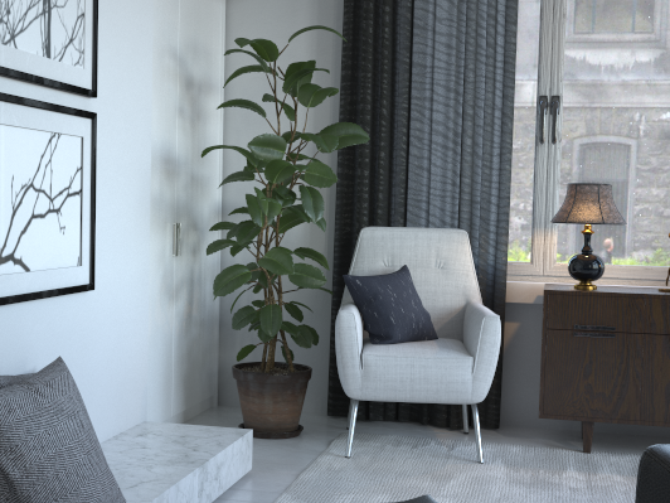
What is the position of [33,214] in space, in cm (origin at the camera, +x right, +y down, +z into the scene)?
(-79, -10, 288)

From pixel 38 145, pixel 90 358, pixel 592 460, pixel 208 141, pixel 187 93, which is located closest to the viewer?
pixel 38 145

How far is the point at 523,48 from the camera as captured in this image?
468 centimetres

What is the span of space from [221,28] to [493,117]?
1240 mm

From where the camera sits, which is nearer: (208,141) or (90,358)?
(90,358)

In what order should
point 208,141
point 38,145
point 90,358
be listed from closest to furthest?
point 38,145 < point 90,358 < point 208,141

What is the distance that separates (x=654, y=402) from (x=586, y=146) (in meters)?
1.11

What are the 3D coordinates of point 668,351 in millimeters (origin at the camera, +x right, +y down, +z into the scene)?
(1201, 361, 4114)

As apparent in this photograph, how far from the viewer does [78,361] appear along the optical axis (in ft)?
10.6

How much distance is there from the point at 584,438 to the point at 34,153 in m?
2.37

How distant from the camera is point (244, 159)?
4905 mm

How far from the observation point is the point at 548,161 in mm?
4651

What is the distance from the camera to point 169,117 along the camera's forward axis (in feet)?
13.9

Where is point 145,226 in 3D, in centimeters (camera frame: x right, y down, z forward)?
(-64, -8, 373)

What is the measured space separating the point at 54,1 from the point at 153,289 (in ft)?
4.61

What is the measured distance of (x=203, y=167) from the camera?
15.3 ft

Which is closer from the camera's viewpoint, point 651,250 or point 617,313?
point 617,313

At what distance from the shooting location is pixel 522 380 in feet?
15.4

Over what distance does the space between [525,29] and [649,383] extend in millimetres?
1539

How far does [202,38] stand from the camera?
4596 mm

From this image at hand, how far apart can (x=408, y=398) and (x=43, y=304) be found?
4.95ft

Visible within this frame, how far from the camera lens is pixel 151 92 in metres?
3.75
